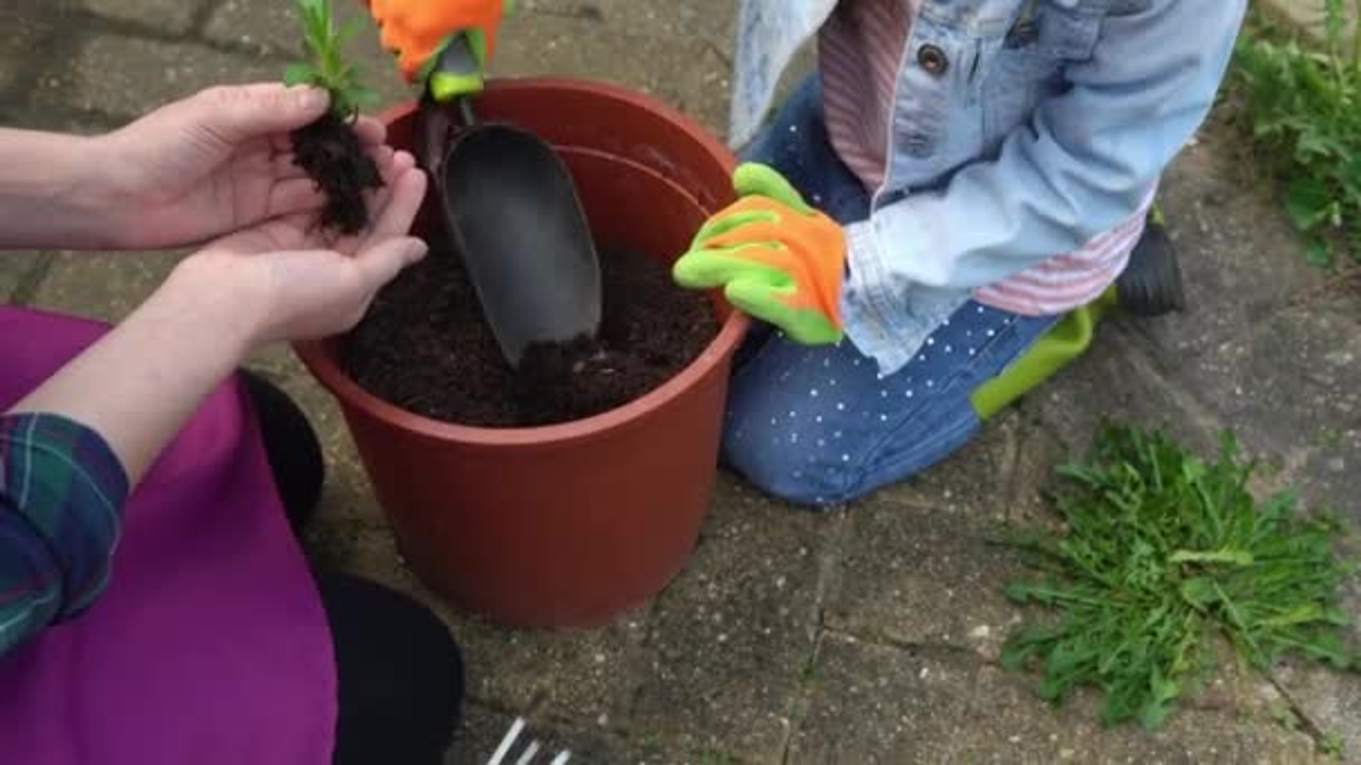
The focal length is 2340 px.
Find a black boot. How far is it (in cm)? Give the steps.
Position in the image: (1151, 274)
Opposite edges: (1149, 316), (1156, 209)
Apparent size = sqrt((1156 - 1149)**2 + (316 - 209)**2) = 107 px
Physical size ~ 8.3 cm
Depth = focal length * physical size / apparent size = 2340 * 8.3 / 107 = 181.5 cm
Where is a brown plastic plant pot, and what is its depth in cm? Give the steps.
Position in the image: (578, 473)
Opposite edges: (511, 625), (641, 97)
Apparent size = sqrt((641 - 511)**2 + (625 - 97)**2) = 544 px
Physical size ~ 37.4 cm
Depth = focal length * physical size / apparent size = 2340 * 37.4 / 544 = 160.9 cm
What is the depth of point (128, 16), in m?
2.109
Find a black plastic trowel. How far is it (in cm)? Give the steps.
Position in the image: (509, 215)
Opposite edges: (439, 61), (567, 341)
Apparent size = sqrt((567 - 439)**2 + (341 - 61)**2) = 308 px
Physical size ~ 21.4 cm
Depth = focal length * physical size / apparent size = 2340 * 21.4 / 308 = 162.6 cm
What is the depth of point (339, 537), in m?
1.755
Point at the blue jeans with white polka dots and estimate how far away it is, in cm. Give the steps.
Position in the image: (845, 388)
Opposite edges: (813, 79), (871, 490)
Apparent size = sqrt((871 - 813)**2 + (490 - 79)**2) = 415 px
Physical size ~ 31.4 cm
Depth = focal length * physical size / apparent size = 2340 * 31.4 / 415 = 177.1 cm
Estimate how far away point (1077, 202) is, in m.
1.558
